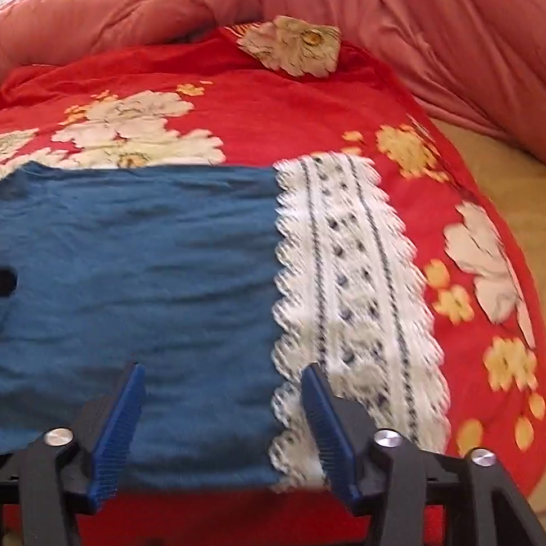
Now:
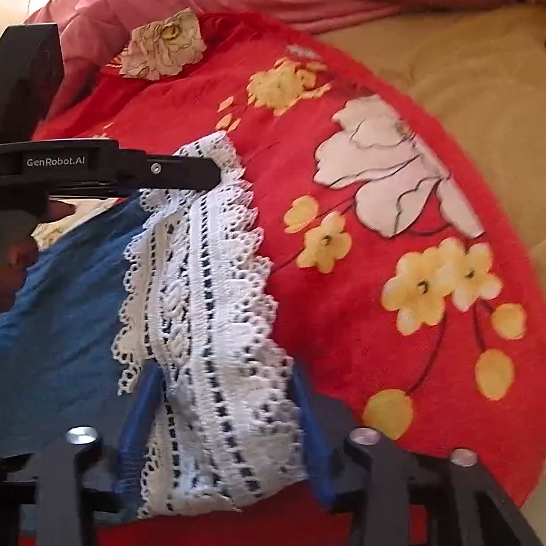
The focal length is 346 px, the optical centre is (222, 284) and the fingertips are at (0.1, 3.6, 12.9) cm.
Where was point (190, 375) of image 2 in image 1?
[385, 364]
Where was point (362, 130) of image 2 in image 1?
[479, 234]
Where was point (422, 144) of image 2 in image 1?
[510, 267]
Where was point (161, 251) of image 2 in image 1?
[324, 241]
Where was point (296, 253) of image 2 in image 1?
[433, 301]
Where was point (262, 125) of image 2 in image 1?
[392, 177]
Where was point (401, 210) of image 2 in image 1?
[499, 308]
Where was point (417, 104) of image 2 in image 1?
[512, 235]
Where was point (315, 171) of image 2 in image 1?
[444, 245]
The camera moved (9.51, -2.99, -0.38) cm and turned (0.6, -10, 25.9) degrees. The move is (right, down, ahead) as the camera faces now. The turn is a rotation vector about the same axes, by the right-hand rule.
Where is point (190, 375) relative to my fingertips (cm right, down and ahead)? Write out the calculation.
Same point in image 1: (385, 364)
Lens distortion: significant, but it mostly cancels in the depth
With the camera's turn undone = (385, 364) rotated by (-0.6, 10, -25.9) degrees = (487, 274)
Disparity in x = 487 - 190 = 297 px
Pixels from centre = 487 - 222 = 265 px
Depth = (focal length · move right - pixels from centre · move ahead) / disparity = (346 · 9.51 - 265 · (-0.38)) / 297 = (3290.46 - (-100.7)) / 297 = 3391.16 / 297 = 11.4 cm
Right of the camera = (x - centre x) · depth / focal length = (190 - 222) · 11.4 / 346 = -1.1 cm
Down from the camera = (y - centre y) · depth / focal length = (375 - 284) · 11.4 / 346 = 3.0 cm
Offset = (right, down, depth) - fingertips = (-1.1, 3.0, 11.4) - (0.1, 3.6, 12.9) = (-1.2, -0.6, -1.5) cm
Between the fingers? yes
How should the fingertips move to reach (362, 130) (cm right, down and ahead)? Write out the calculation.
Same point in image 1: (479, 234)
Lens distortion: too large to triangulate
Depth by eye ≈ 15.8 cm
Right of the camera ≈ 7.3 cm
Down from the camera ≈ -8.0 cm
Offset = (right, down, depth) - fingertips = (7.3, -8.0, 15.8) - (0.1, 3.6, 12.9) = (7.2, -11.6, 2.9) cm
Between the fingers? no
